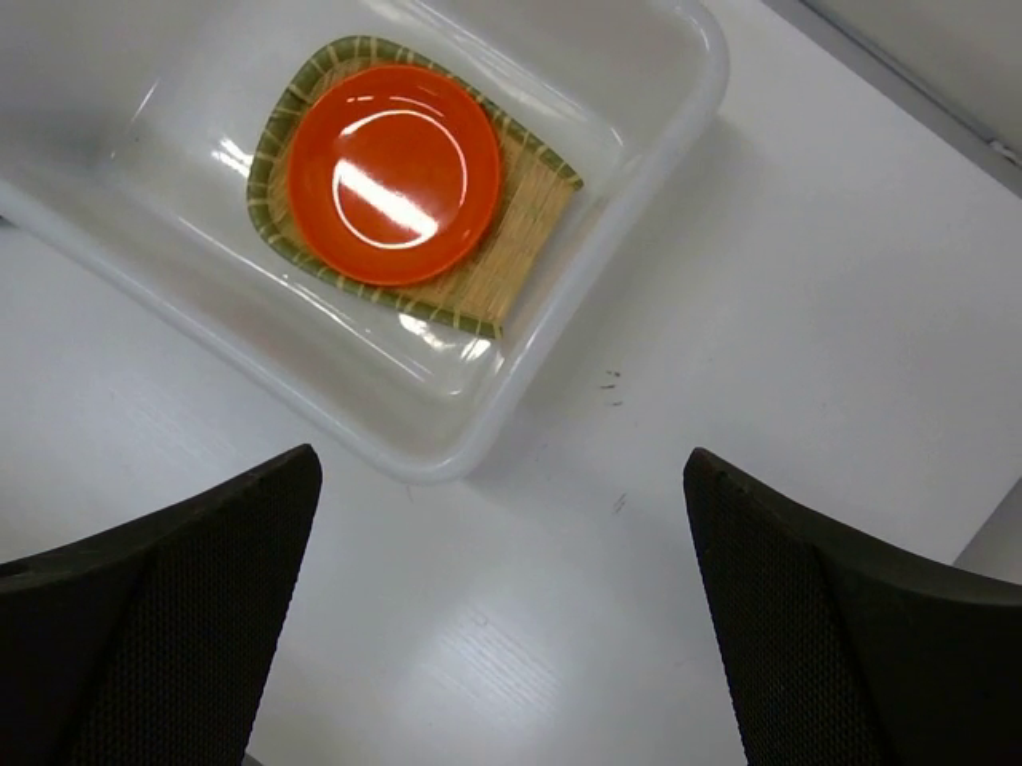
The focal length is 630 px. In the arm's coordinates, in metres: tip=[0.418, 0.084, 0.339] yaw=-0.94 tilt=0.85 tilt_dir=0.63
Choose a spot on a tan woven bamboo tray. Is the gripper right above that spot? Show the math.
Tan woven bamboo tray: pixel (511, 240)
Where the gripper would land: (516, 404)
Offset right in the image ≈ -0.006 m
Offset up in the image ≈ 0.109 m
Image right, in the arm's axes = (cos(yaw), sin(yaw)) = (cos(-0.94), sin(-0.94)) = (0.590, -0.808)
Image up, in the arm's axes = (-sin(yaw), cos(yaw)) = (0.808, 0.590)
Move = offset right × image right + offset up × image up = -0.006 × (0.590, -0.808) + 0.109 × (0.808, 0.590) = (0.085, 0.069) m
Target = tip + move = (0.418, 0.084) + (0.085, 0.069) = (0.503, 0.153) m
Length of the move = √(0.085² + 0.069²) = 0.109 m
Lined up (within 0.02 m)? 0.109 ≥ 0.02, so no
